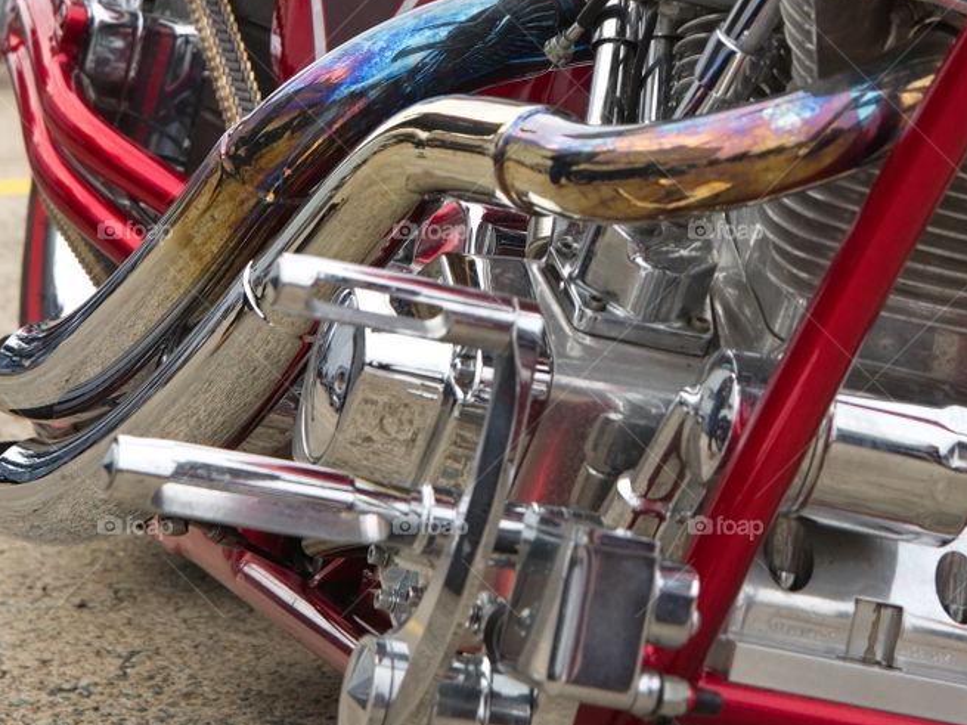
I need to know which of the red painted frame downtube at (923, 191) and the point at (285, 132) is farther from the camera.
the point at (285, 132)
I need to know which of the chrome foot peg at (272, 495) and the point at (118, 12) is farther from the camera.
the point at (118, 12)
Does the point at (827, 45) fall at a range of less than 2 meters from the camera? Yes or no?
yes
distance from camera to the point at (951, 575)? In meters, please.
1.53 meters
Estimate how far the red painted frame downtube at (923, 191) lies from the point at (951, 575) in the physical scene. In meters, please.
0.20 meters
